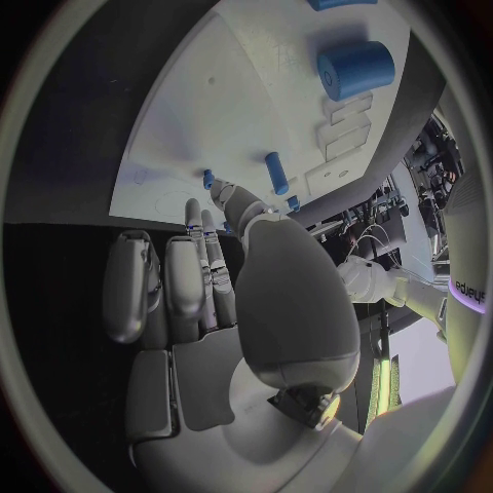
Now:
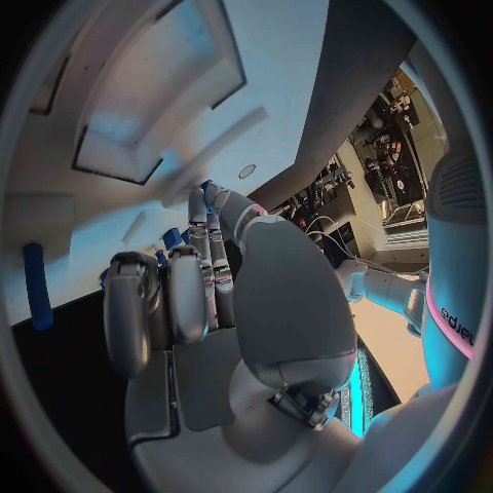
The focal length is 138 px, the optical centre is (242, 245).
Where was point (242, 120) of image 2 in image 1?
[352, 149]
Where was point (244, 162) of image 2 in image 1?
[344, 168]
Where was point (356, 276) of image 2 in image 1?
[400, 282]
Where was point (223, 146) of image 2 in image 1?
[342, 158]
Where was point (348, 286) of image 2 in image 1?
[392, 289]
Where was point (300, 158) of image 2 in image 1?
[367, 173]
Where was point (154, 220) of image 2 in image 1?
[295, 184]
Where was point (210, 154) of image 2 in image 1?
[337, 160]
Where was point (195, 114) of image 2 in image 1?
[349, 147]
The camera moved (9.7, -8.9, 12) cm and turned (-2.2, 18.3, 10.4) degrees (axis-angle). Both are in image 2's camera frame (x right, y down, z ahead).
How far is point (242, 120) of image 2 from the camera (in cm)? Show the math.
Same point in image 1: (352, 149)
Lens distortion: too large to triangulate
Estimated depth ≈ 8.5 cm
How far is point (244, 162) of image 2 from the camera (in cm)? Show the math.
Same point in image 1: (344, 168)
Lens distortion: too large to triangulate
Estimated depth ≈ 13.4 cm
